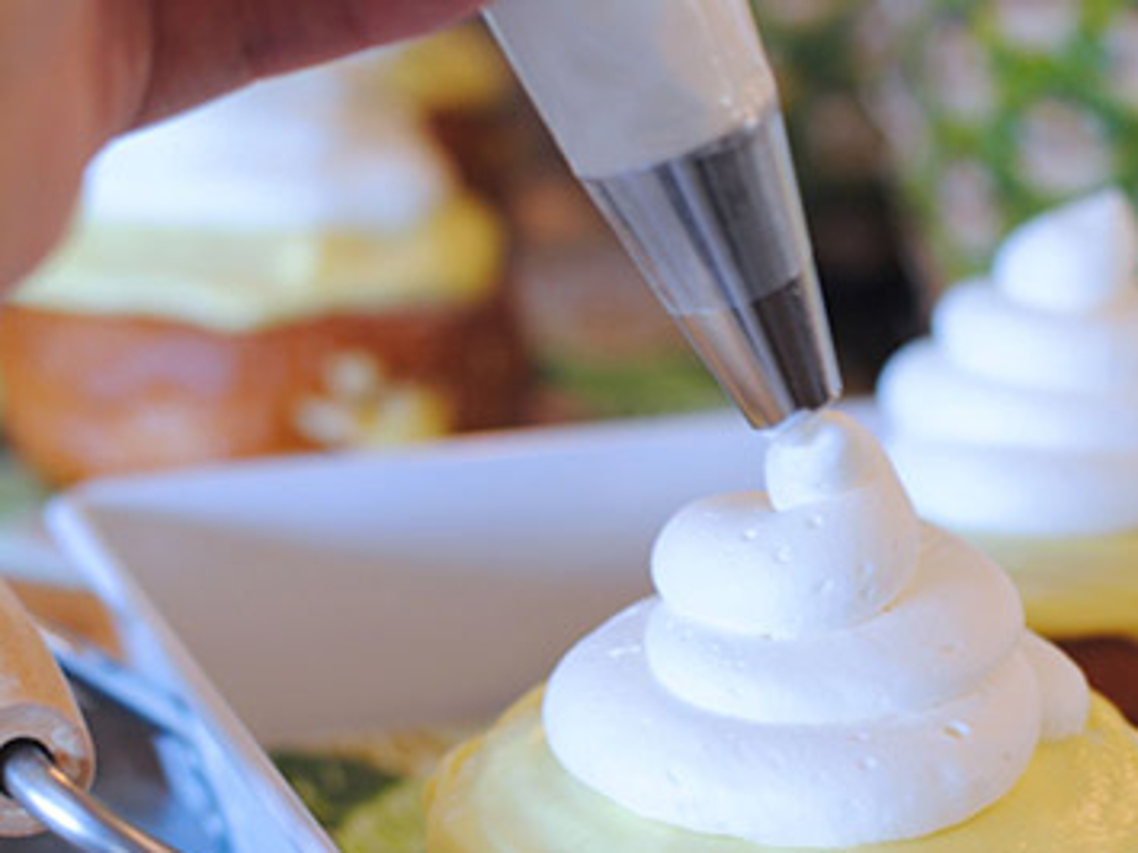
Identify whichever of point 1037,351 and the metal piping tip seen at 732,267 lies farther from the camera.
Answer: point 1037,351
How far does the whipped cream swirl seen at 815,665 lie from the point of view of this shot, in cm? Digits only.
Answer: 33.1
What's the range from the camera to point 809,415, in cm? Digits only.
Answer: 33.1
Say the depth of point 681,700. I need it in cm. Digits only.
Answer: 33.4
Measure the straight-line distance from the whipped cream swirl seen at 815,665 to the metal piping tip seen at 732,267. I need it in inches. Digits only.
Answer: 1.8
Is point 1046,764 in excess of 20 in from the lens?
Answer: no
